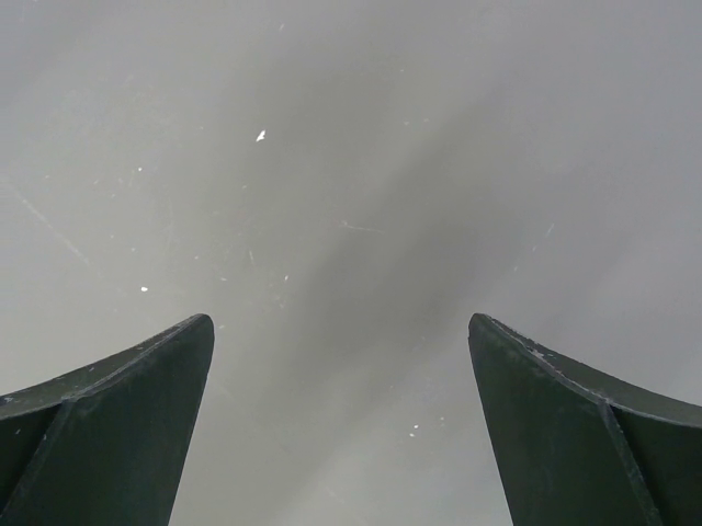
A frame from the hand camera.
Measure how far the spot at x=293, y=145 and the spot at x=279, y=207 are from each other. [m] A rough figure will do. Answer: Measured in 3D, the distance from the spot at x=293, y=145 to the spot at x=279, y=207 is 0.03 metres.
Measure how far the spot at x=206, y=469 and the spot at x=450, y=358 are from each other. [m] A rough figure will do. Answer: Measured in 3D, the distance from the spot at x=206, y=469 to the spot at x=450, y=358 is 0.15 metres.
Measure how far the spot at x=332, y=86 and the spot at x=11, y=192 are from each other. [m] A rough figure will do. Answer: Measured in 3D, the distance from the spot at x=332, y=86 to the spot at x=11, y=192 is 0.19 metres.
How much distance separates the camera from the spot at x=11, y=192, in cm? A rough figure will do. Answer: From the viewpoint of this photo, the spot at x=11, y=192 is 24 centimetres away.
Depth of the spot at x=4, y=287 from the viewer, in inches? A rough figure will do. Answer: The depth of the spot at x=4, y=287 is 9 inches.
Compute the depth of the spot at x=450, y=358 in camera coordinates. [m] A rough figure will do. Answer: The depth of the spot at x=450, y=358 is 0.24 metres.
